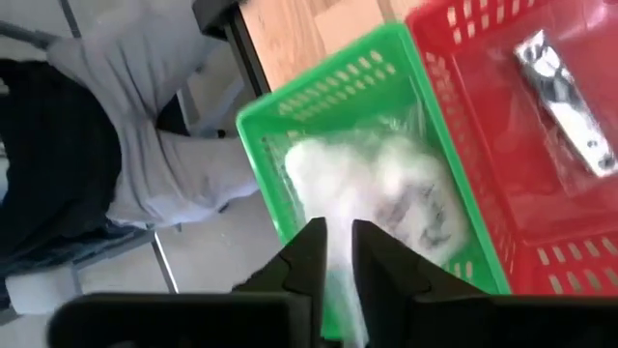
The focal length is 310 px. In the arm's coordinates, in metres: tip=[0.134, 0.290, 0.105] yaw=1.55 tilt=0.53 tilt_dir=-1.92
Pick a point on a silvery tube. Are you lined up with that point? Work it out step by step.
Silvery tube: at (565, 97)
Going straight down, the gripper lands at: (409, 174)
Offset right in the image ≈ 0.075 m
Offset up in the image ≈ 0.049 m
Image right, in the arm's axes = (cos(yaw), sin(yaw)) = (cos(1.55), sin(1.55)) = (0.021, 1.000)
Image up, in the arm's axes = (-sin(yaw), cos(yaw)) = (-1.000, 0.021)
Move = offset right · image right + offset up · image up = 0.075 · (0.021, 1.000) + 0.049 · (-1.000, 0.021) = (-0.047, 0.076) m
Goal = tip + move = (0.134, 0.290) + (-0.047, 0.076) = (0.087, 0.366) m
Distance to move = √((-0.047)² + 0.076²) = 0.089 m
Lined up (within 0.02 m)? 0.089 ≥ 0.02, so no
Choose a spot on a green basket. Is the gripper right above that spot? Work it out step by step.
Green basket: at (319, 115)
Going straight down, the gripper lands at: (409, 174)
Offset right in the image ≈ -0.060 m
Offset up in the image ≈ 0.038 m
Image right, in the arm's axes = (cos(yaw), sin(yaw)) = (cos(1.55), sin(1.55)) = (0.021, 1.000)
Image up, in the arm's axes = (-sin(yaw), cos(yaw)) = (-1.000, 0.021)
Move = offset right · image right + offset up · image up = -0.060 · (0.021, 1.000) + 0.038 · (-1.000, 0.021) = (-0.039, -0.059) m
Goal = tip + move = (0.134, 0.290) + (-0.039, -0.059) = (0.095, 0.231) m
Distance to move = √((-0.039)² + (-0.059)²) = 0.071 m
Lined up (within 0.02 m)? 0.071 ≥ 0.02, so no
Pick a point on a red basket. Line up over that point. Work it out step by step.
Red basket: at (542, 174)
Going straight down, the gripper lands at: (409, 174)
Offset right in the image ≈ 0.072 m
Offset up in the image ≈ 0.007 m
Image right, in the arm's axes = (cos(yaw), sin(yaw)) = (cos(1.55), sin(1.55)) = (0.021, 1.000)
Image up, in the arm's axes = (-sin(yaw), cos(yaw)) = (-1.000, 0.021)
Move = offset right · image right + offset up · image up = 0.072 · (0.021, 1.000) + 0.007 · (-1.000, 0.021) = (-0.005, 0.072) m
Goal = tip + move = (0.134, 0.290) + (-0.005, 0.072) = (0.129, 0.362) m
Distance to move = √((-0.005)² + 0.072²) = 0.072 m
Lined up before the move (within 0.02 m)? 0.072 ≥ 0.02, so no
